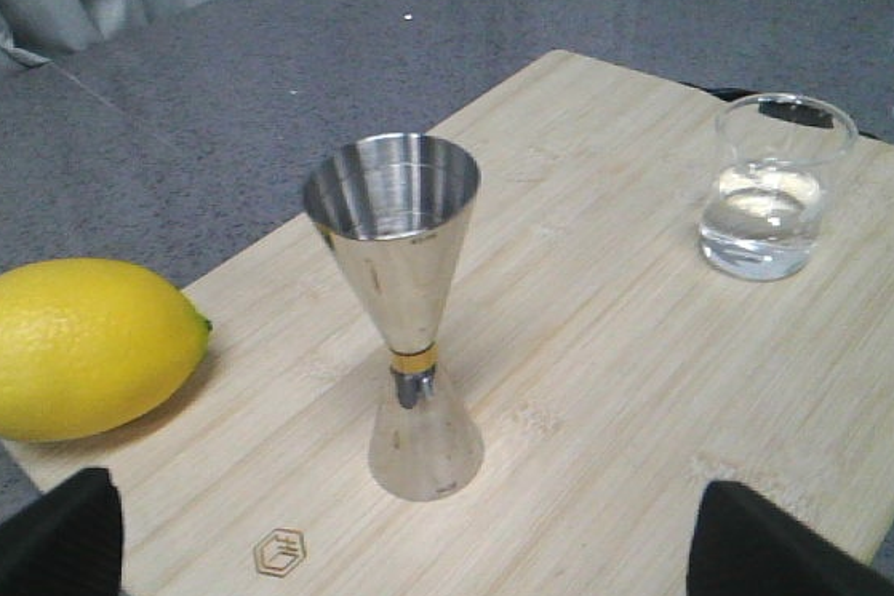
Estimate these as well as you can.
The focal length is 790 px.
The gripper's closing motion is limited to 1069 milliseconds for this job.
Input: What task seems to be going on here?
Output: Preparing a drink.
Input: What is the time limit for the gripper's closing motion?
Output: The gripper's closing motion is limited to 1069 milliseconds.
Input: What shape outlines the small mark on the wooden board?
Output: The mark is outlined by a hexagon.
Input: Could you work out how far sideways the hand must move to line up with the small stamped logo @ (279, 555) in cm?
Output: 4.2 cm left
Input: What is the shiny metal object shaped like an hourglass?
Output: It is a double-ended jigger for measuring drinks.
